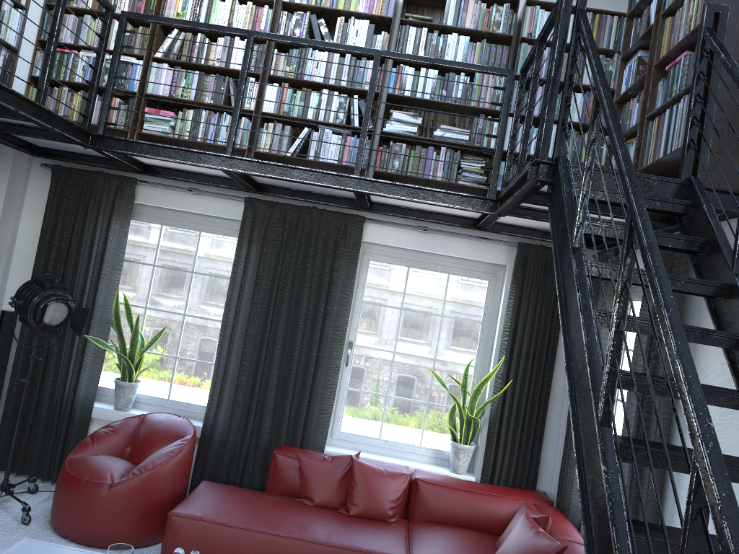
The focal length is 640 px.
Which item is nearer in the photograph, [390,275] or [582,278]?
[582,278]

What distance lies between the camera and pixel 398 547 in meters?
3.82

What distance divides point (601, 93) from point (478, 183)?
5.81 ft

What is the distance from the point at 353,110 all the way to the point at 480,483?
2846 mm

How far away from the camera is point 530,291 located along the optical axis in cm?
473

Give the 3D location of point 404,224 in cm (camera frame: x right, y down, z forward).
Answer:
(26, -20, 484)

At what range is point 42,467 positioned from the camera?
483 centimetres

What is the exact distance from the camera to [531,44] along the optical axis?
4783 millimetres

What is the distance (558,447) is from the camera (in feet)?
15.6

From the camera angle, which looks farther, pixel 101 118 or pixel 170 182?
pixel 170 182

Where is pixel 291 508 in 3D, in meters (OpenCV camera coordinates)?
(-0.50, 1.64, 4.06)

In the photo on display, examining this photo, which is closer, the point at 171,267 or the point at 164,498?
the point at 164,498

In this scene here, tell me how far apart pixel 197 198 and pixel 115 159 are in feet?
2.31

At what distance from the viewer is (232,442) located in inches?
186

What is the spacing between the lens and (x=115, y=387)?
487 centimetres

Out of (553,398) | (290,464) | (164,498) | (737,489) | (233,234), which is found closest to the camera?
(737,489)

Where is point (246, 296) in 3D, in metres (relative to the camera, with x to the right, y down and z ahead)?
(-0.93, 0.34, 4.82)

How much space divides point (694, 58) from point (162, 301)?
404 cm

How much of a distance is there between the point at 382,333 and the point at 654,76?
8.69ft

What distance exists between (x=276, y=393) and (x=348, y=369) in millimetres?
585

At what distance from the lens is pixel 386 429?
16.3ft

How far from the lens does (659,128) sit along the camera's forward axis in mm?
3278

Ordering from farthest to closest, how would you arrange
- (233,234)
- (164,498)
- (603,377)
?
(233,234) > (164,498) > (603,377)
